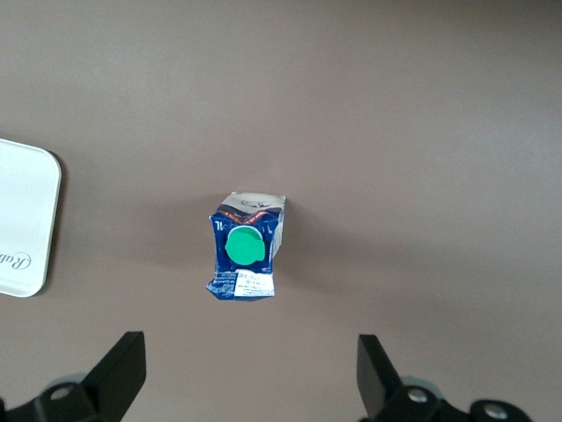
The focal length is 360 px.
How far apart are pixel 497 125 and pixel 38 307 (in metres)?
0.704

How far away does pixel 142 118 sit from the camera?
490 mm

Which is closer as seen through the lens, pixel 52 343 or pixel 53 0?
pixel 53 0

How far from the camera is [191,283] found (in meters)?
0.523

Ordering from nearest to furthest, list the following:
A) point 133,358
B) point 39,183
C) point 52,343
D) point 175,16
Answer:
point 133,358 → point 175,16 → point 39,183 → point 52,343

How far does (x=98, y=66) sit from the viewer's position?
481 millimetres

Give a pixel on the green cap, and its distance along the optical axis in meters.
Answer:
(244, 246), 0.301 meters

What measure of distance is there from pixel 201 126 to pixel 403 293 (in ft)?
1.211

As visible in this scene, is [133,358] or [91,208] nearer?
[133,358]

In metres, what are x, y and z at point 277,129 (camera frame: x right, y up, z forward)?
(-0.004, 0.110, 0.488)

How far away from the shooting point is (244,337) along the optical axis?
0.534m

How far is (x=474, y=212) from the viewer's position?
499 millimetres

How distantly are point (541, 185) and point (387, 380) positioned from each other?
0.504 metres

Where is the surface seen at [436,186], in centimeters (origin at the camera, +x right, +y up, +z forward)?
(21.3, 3.4, 49.5)

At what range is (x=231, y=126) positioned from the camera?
48.9 centimetres

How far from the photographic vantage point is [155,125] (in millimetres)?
491

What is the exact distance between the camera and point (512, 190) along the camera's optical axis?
493 millimetres

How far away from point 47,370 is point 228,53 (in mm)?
544
